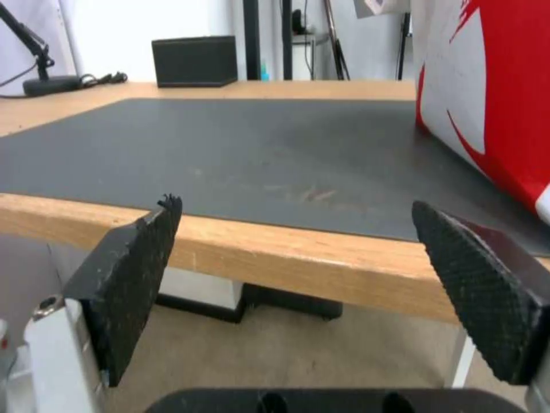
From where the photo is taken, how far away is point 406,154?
0.305 meters

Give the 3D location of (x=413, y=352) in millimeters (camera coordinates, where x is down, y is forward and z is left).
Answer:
(439, 1108, -549)

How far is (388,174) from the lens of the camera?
267 millimetres

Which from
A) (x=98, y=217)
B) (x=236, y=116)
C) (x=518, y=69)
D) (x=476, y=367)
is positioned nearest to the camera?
(x=518, y=69)

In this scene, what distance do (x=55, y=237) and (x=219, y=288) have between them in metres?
1.024

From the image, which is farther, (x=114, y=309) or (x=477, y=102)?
(x=477, y=102)

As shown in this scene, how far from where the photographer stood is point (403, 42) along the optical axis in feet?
7.687

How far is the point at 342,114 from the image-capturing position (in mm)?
454

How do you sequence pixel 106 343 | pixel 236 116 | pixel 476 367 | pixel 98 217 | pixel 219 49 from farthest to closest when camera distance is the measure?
pixel 476 367 > pixel 219 49 > pixel 236 116 > pixel 98 217 > pixel 106 343

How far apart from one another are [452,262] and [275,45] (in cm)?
139.0

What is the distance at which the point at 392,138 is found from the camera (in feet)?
1.143

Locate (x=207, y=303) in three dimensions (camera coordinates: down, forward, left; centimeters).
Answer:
(33.8, 128.6, 31.4)

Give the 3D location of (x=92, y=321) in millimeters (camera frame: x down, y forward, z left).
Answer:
(23, 72, 48)

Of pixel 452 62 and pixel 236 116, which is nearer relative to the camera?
pixel 452 62

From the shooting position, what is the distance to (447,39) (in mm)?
219

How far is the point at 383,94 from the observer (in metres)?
0.575

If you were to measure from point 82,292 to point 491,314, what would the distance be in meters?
0.112

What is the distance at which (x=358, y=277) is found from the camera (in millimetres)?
172

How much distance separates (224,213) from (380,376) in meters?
1.041

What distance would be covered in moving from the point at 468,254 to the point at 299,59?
183.3 centimetres

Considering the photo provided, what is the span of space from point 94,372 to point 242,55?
1103 mm

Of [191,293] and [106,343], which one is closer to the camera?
[106,343]

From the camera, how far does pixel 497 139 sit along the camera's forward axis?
191 millimetres
